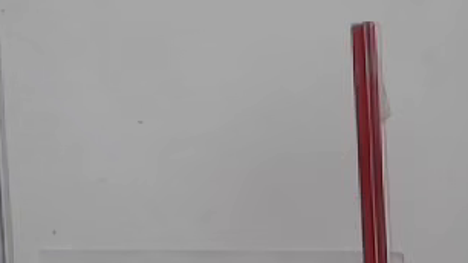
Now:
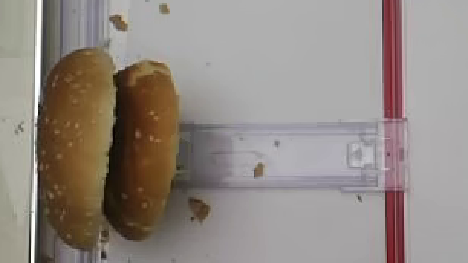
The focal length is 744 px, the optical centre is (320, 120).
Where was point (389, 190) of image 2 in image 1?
out of view
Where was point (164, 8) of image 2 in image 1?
out of view
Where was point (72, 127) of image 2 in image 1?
out of view
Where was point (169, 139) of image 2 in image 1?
out of view
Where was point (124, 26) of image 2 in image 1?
out of view
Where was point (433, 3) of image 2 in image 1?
out of view
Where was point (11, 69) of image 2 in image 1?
out of view
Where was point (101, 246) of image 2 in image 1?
out of view
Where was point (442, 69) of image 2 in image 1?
out of view
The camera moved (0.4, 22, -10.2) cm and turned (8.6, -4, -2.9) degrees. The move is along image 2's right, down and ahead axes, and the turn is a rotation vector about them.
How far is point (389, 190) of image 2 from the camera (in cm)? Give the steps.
Match in image 1: out of view, so can't triangulate
Estimated depth ~ 39.9 cm
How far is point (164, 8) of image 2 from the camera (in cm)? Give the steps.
Match in image 1: out of view, so can't triangulate
Estimated depth ~ 41.4 cm
